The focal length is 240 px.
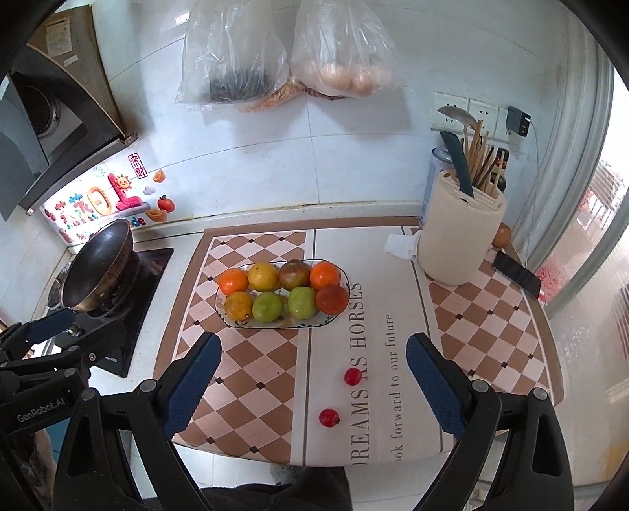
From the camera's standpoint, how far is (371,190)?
0.565 metres

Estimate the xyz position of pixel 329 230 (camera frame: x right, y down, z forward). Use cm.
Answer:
(4.2, -9.2, 60.0)

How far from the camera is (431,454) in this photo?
0.266 metres

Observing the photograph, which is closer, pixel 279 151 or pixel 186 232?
pixel 279 151

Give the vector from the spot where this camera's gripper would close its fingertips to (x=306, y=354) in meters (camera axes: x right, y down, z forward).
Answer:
(-0.013, 0.117, 0.281)

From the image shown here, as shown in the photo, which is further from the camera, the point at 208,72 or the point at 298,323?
the point at 298,323

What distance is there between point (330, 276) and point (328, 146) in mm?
280

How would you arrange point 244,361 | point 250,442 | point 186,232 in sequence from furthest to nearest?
point 186,232 > point 244,361 > point 250,442

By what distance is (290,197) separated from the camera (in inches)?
23.23

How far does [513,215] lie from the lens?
531 mm

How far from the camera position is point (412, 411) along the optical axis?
32.0 cm

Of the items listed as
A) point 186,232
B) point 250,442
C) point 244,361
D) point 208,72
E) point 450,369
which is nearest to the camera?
point 450,369

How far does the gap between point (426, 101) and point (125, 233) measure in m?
0.787

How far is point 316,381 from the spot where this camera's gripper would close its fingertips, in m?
0.292

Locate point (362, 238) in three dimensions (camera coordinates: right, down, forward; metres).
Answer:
(0.118, -0.069, 0.572)

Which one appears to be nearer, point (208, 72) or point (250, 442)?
point (208, 72)

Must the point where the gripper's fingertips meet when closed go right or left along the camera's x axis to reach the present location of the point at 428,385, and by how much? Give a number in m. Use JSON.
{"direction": "right", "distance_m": 0.046}

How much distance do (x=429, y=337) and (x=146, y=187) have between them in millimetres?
785

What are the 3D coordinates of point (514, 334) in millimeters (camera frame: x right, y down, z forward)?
(417, 139, 361)

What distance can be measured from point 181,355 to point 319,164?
1.674ft

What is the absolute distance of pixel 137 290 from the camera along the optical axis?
540 millimetres

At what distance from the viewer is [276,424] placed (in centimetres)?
33.3

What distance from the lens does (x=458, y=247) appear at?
0.384 metres

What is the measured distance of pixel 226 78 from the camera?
26.6 centimetres

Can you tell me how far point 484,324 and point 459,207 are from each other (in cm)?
24.3

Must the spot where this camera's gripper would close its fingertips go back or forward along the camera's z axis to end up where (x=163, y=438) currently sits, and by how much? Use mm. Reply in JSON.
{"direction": "back", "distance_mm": 84}

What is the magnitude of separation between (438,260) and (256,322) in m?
0.376
